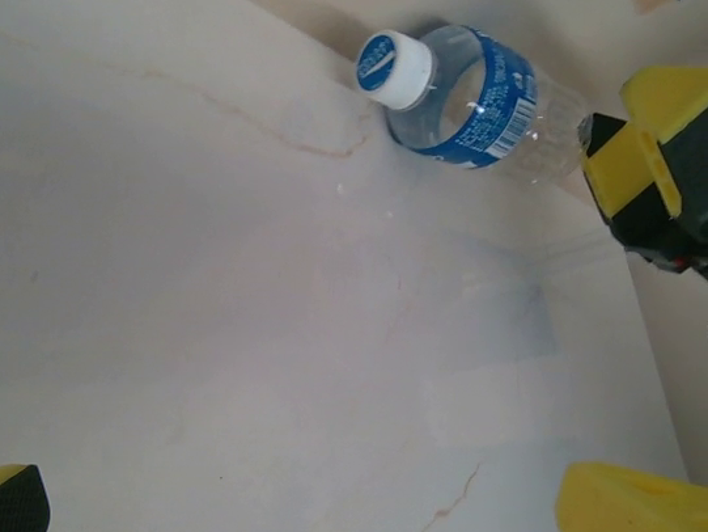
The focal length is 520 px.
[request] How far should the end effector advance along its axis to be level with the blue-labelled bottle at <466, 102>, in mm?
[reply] 195 mm
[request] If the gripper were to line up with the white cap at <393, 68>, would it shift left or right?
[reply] right
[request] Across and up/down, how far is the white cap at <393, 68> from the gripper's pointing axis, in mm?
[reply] 45 mm right and 65 mm up
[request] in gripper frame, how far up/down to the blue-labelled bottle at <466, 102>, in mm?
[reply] 50 mm up
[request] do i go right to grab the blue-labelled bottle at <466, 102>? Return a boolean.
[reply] true
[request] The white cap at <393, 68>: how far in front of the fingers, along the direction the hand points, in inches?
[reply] 8 in
